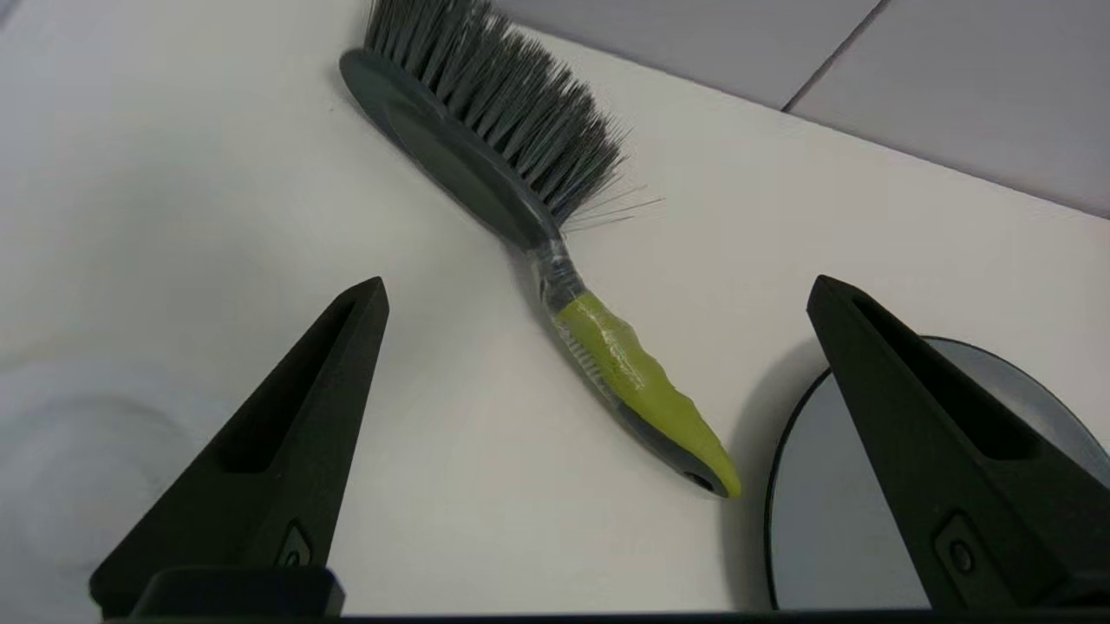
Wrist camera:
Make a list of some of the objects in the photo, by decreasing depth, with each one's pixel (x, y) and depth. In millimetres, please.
white plate with black rim: [832, 538], 267 mm
green and gray brush: [504, 126], 255 mm

